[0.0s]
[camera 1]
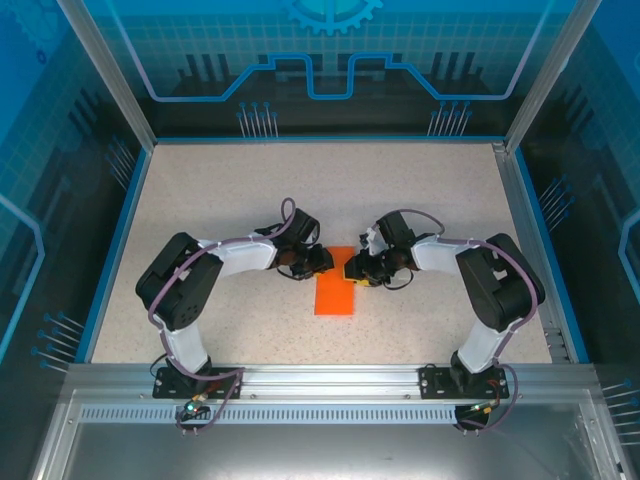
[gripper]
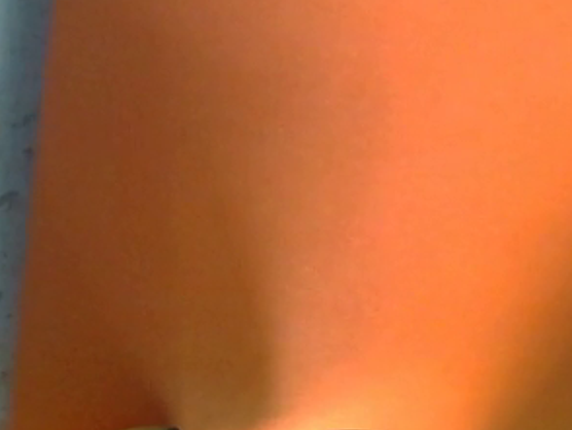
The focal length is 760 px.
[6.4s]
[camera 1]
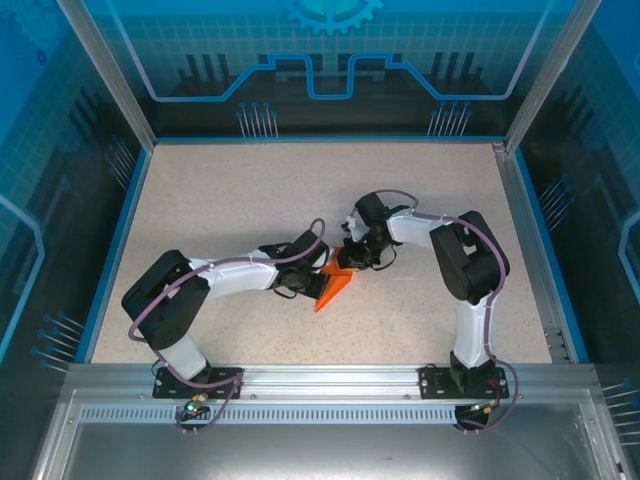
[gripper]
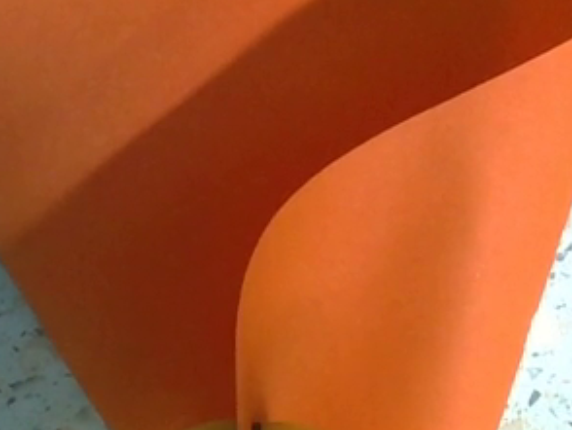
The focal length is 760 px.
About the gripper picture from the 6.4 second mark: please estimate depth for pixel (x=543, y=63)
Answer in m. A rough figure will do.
0.11 meters
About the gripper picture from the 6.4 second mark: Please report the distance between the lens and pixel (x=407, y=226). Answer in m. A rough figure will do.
0.11 meters
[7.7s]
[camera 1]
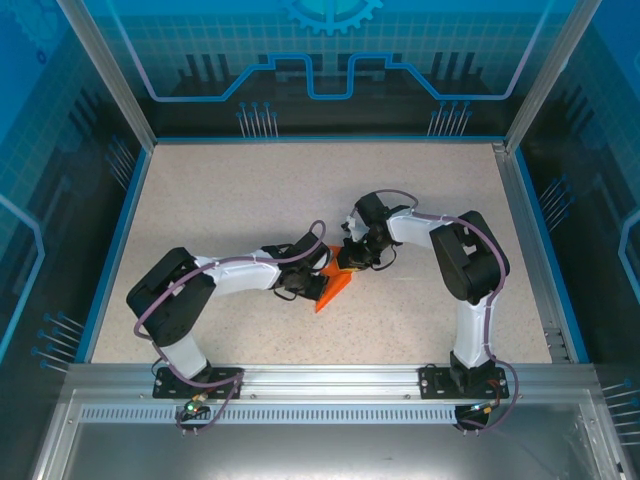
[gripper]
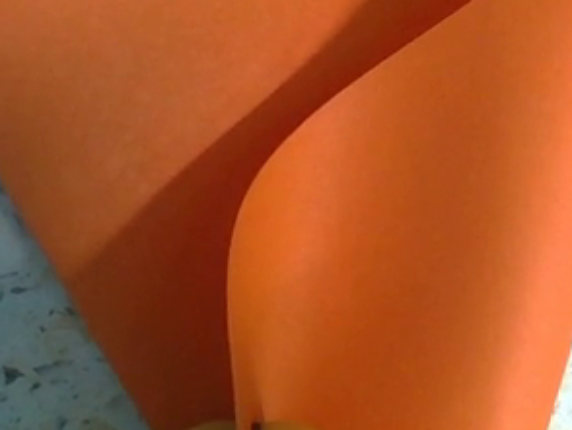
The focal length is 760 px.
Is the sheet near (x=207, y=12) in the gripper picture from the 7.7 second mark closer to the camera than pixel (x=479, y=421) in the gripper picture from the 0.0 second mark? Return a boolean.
true
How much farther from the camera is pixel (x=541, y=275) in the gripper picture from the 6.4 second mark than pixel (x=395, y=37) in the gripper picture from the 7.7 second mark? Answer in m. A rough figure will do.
0.03 meters
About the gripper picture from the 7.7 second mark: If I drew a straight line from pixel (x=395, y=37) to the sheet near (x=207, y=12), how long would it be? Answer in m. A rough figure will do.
0.02 meters
